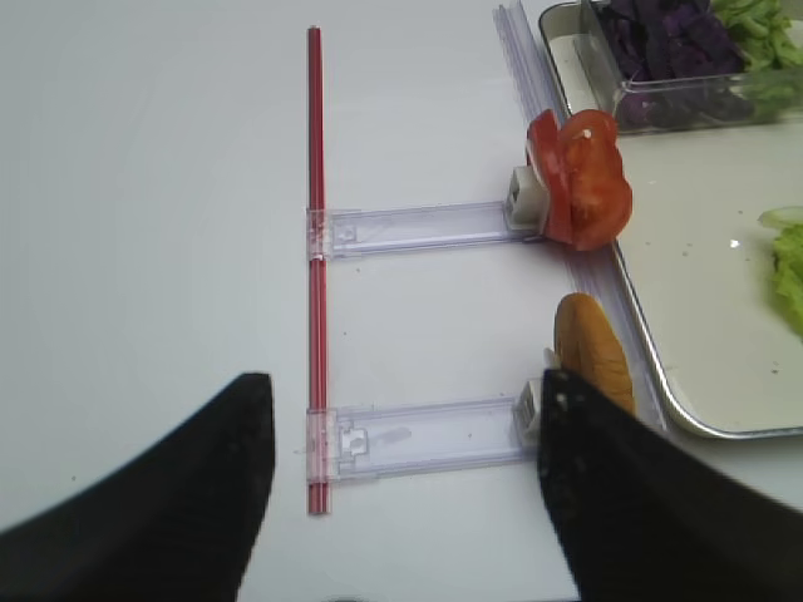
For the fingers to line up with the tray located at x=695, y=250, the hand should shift seven inches right.
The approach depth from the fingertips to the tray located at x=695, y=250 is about eleven inches.
